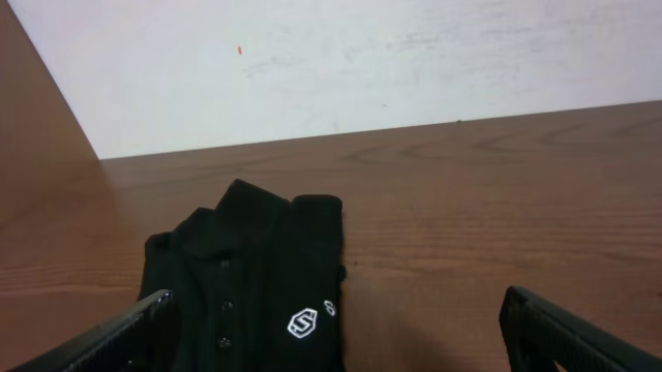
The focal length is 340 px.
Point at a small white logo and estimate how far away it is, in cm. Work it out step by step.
Location: (302, 321)
Endpoints: (292, 333), (315, 310)
Apparent span = √((315 − 292)² + (333 − 310)²) = 33 px
Actual span ≈ 2.2 cm
Distance = focal length × actual span / apparent span = 340 × 2.2 / 33 = 22.7 cm
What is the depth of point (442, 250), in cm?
33.6
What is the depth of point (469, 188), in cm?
42.0
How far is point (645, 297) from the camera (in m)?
0.263
